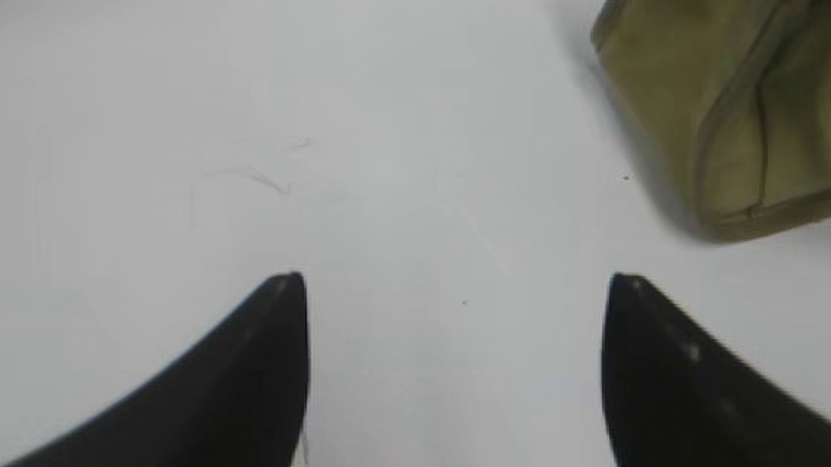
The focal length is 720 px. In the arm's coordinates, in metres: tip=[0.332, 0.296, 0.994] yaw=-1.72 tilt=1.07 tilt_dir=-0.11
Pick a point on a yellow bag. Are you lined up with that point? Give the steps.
Yellow bag: pixel (762, 85)
Where the gripper would land if it went straight down: below the picture
Offset right in the picture ≈ 0.134 m
Offset up in the picture ≈ 0.180 m
Picture right, in the arm's axes = (cos(yaw), sin(yaw)) = (cos(-1.72), sin(-1.72)) = (-0.149, -0.989)
Picture up, in the arm's axes = (-sin(yaw), cos(yaw)) = (0.989, -0.149)
Move = offset right × picture right + offset up × picture up = 0.134 × (-0.149, -0.989) + 0.180 × (0.989, -0.149) = (0.158, -0.159) m
New position = tip + move = (0.332, 0.296) + (0.158, -0.159) = (0.490, 0.137) m
Length of the move = √(0.158² + (-0.159)²) = 0.224 m
Lined up (within 0.02 m)? 0.224 ≥ 0.02, so no
